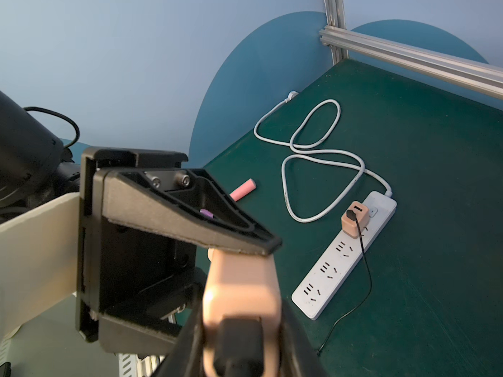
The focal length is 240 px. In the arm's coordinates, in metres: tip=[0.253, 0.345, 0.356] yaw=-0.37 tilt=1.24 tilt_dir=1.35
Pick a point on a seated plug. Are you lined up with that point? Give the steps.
Seated plug: at (238, 346)
Spot straight below the gripper: (248, 321)
Gap right in the image: about 0.007 m (as if seen from straight overhead; perspective puts the point's pixel left of the landing spot)
Gap up in the image: about -0.012 m
Image right, in the arm's axes = (cos(yaw), sin(yaw)) = (cos(-0.37), sin(-0.37)) = (0.932, -0.362)
Image up, in the arm's axes = (-sin(yaw), cos(yaw)) = (0.362, 0.932)
Move = gap right * image right + gap up * image up = 0.007 * (0.932, -0.362) + (-0.012) * (0.362, 0.932) = (0.002, -0.014) m
Target = tip + move = (0.253, 0.345) + (0.002, -0.014) = (0.255, 0.331) m
Length of the move = sqrt(0.002^2 + (-0.014)^2) = 0.014 m
Lined up (within 0.02 m)? 0.014 < 0.02, so yes
